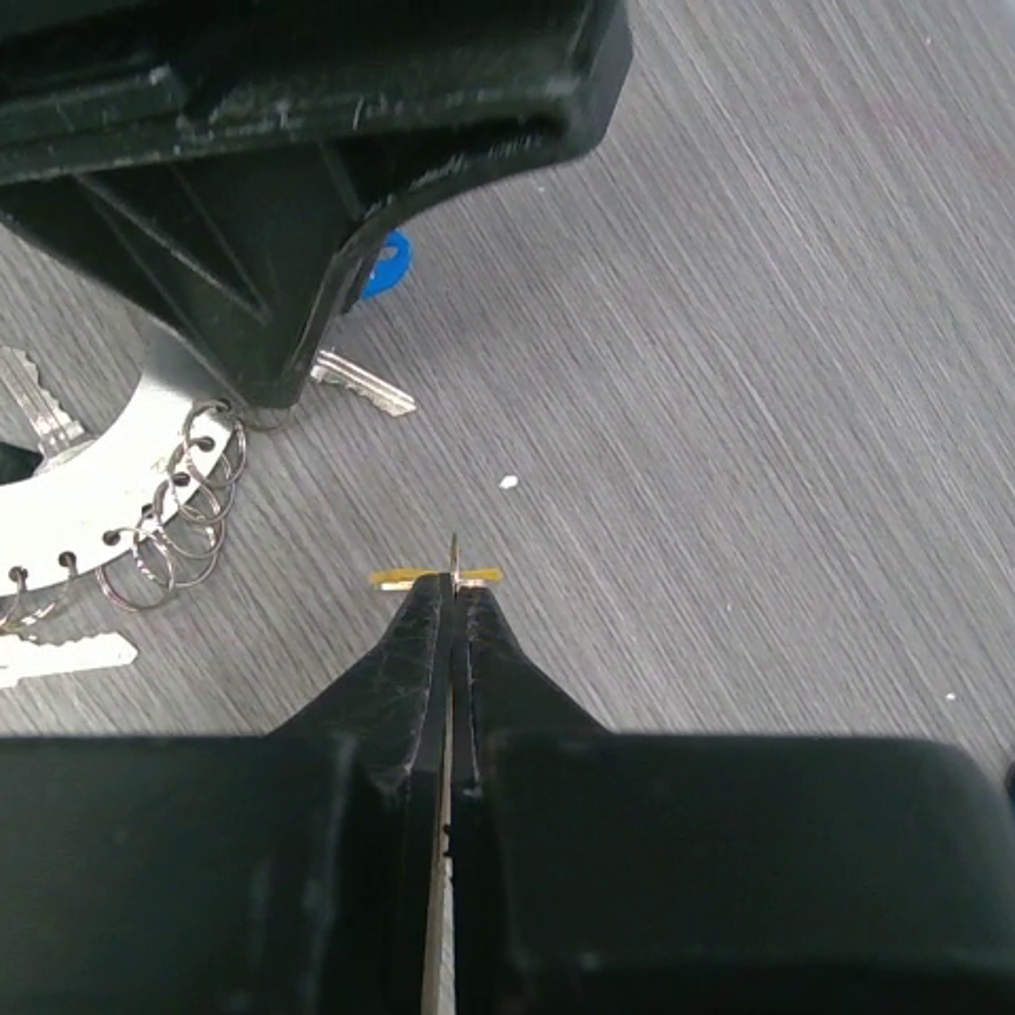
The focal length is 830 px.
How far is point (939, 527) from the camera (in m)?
0.288
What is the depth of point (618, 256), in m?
0.268
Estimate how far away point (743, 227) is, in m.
0.282
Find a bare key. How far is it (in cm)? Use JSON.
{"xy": [62, 434], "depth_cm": 21.4}
